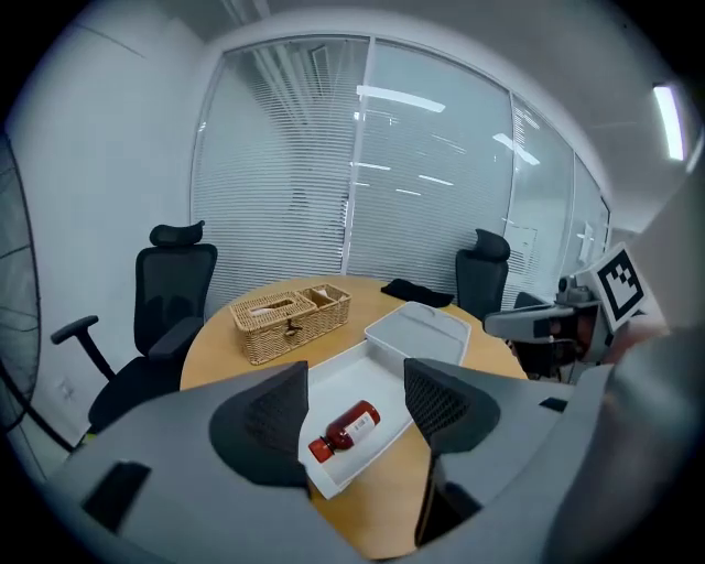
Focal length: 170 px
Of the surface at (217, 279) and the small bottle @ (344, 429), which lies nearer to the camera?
The small bottle @ (344, 429).
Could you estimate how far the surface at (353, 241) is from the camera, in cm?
~89.3 cm.
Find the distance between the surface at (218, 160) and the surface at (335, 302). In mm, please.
~1099 mm.
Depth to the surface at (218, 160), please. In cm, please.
~68.3 cm.
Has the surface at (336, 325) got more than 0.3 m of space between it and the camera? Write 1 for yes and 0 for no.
1
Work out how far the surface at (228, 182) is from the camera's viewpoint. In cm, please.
~73.6 cm.
